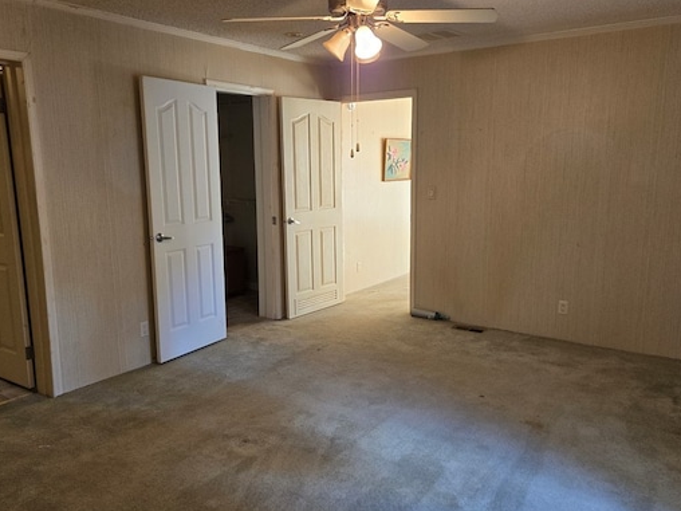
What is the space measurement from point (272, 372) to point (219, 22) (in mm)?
2492

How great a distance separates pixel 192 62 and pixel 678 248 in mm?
3887

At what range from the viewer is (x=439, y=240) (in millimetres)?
5245

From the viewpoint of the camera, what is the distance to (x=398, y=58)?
520 centimetres

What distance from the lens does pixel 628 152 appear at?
167 inches

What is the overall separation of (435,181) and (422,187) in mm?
129

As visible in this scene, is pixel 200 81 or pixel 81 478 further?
pixel 200 81

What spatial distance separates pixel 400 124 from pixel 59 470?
5466 mm

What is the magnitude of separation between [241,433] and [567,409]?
192 centimetres

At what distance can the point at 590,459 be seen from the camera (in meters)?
2.77

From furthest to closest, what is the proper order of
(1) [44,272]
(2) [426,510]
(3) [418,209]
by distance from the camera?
(3) [418,209] → (1) [44,272] → (2) [426,510]

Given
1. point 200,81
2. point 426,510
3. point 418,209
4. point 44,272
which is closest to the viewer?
point 426,510

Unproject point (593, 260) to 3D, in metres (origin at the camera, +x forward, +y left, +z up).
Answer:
(4.47, -2.01, -0.04)

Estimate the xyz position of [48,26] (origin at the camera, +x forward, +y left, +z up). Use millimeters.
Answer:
(3413, 1772, 1391)

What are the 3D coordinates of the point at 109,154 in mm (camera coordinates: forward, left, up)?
(3787, 1566, 679)

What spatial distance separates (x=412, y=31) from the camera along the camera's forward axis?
13.5ft

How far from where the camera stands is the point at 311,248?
5481mm

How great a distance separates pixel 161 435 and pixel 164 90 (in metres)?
2.36

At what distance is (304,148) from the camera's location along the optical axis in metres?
5.29

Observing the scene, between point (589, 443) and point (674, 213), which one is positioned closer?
point (589, 443)

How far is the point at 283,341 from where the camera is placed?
4678 millimetres

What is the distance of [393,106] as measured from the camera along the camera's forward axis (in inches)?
269

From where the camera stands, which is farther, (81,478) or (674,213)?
(674,213)
